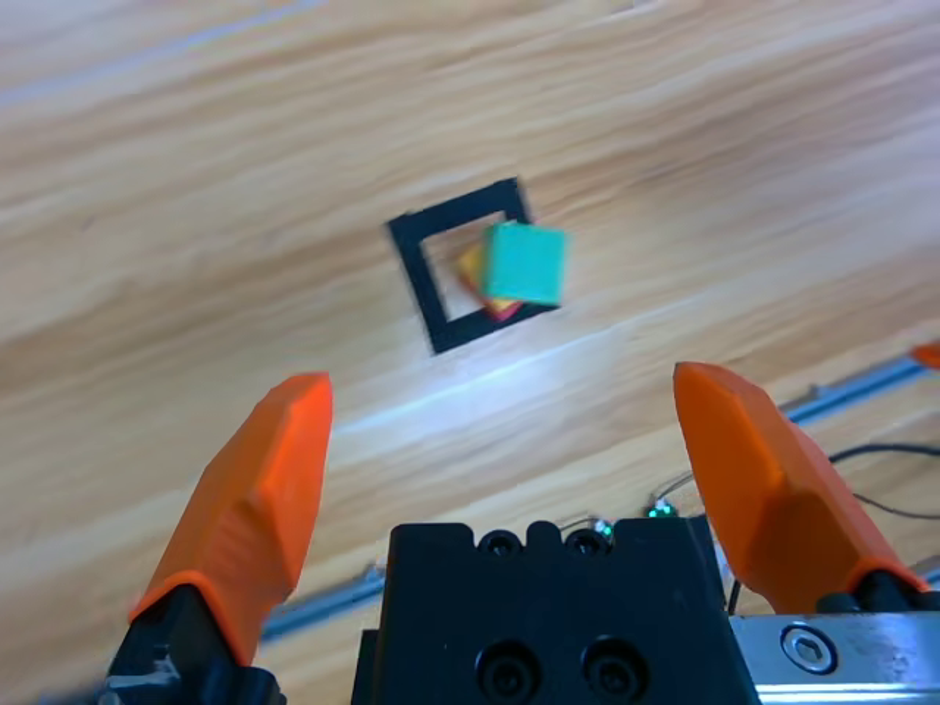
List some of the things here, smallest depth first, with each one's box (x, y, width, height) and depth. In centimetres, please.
- green cube: [483, 222, 84, 84], 31.3 cm
- black square frame: [388, 178, 169, 176], 41.6 cm
- blue metal rail: [261, 355, 670, 288], 47.0 cm

